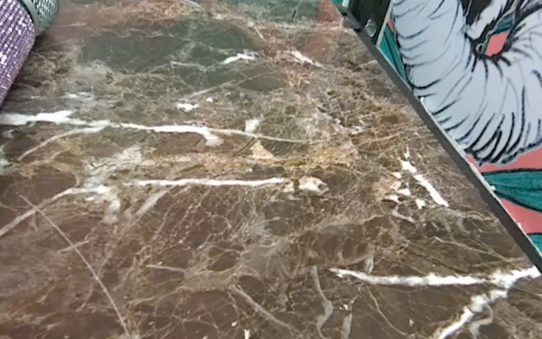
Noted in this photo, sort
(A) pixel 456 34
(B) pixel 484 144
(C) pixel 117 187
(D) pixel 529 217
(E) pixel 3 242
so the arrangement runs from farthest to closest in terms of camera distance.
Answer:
(A) pixel 456 34 > (B) pixel 484 144 > (D) pixel 529 217 > (C) pixel 117 187 > (E) pixel 3 242

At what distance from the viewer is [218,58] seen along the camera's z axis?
341 millimetres

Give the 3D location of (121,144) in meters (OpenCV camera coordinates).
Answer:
(-0.083, -0.012, 0.261)

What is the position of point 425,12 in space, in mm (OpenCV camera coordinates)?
(141, -131, 440)

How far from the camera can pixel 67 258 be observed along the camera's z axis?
0.669ft

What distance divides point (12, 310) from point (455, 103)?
361 millimetres

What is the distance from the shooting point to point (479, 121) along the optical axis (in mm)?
382

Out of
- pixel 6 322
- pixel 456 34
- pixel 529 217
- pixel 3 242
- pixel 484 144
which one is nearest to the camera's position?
pixel 6 322

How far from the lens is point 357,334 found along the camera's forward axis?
20.2 centimetres

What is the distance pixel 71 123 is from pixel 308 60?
0.179m

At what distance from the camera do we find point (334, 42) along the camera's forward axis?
389 millimetres

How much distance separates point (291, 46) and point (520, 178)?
195 millimetres

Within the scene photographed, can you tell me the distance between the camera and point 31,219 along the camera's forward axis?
8.46 inches

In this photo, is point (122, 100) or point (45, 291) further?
point (122, 100)

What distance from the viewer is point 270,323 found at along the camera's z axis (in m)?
0.199

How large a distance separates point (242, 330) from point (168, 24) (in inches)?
9.56

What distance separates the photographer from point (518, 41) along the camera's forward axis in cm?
34.5

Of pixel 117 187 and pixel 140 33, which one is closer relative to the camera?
pixel 117 187

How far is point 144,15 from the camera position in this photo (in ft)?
1.191

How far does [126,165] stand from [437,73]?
29.7cm

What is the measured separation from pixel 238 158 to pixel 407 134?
0.121 m

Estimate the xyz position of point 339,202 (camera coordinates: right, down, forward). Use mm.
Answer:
(38, 18, 260)
